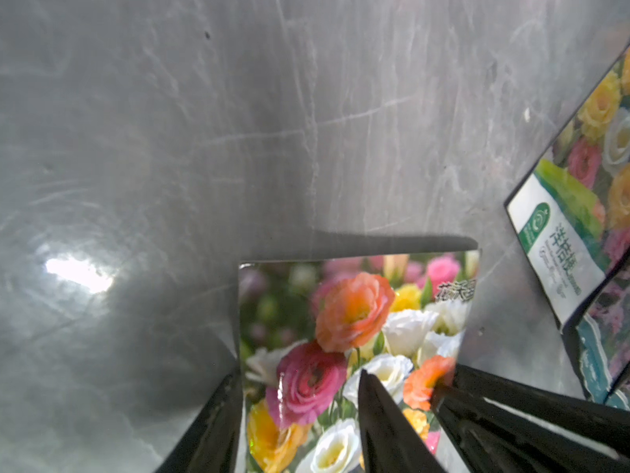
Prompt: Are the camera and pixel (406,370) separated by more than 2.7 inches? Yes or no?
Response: Yes.

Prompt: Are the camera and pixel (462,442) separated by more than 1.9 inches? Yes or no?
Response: Yes.

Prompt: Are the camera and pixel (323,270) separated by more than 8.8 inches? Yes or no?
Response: No.

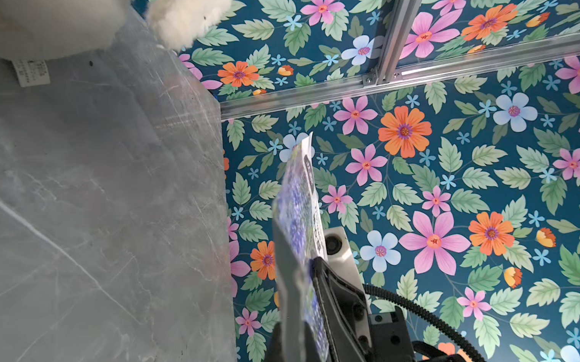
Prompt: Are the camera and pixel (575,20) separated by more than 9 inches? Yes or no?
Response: Yes.

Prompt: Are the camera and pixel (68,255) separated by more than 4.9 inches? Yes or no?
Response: Yes.

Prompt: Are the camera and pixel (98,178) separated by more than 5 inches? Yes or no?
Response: Yes.

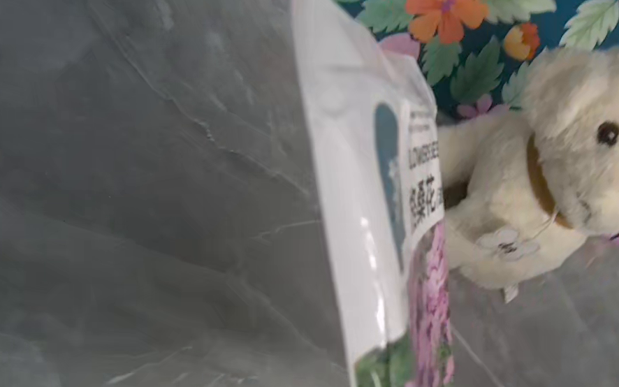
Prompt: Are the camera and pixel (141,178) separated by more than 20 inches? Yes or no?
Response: No.

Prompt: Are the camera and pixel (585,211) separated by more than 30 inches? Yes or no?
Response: No.

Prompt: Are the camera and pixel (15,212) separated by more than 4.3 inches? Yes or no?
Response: Yes.

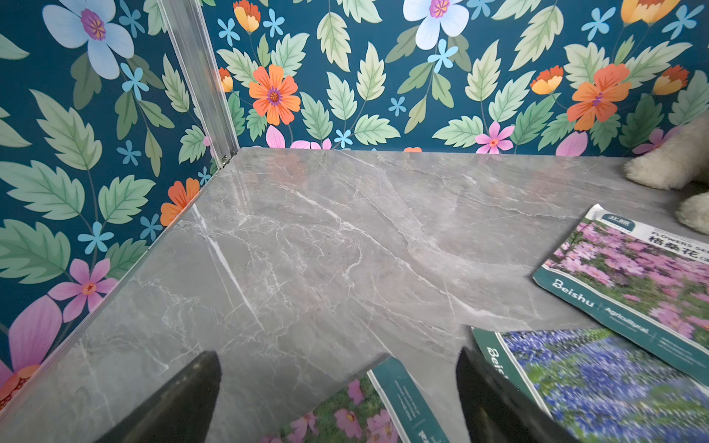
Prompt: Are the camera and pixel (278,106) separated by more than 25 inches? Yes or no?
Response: No.

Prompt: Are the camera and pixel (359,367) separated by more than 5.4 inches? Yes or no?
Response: Yes.

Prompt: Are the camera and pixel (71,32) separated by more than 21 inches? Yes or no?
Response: No.

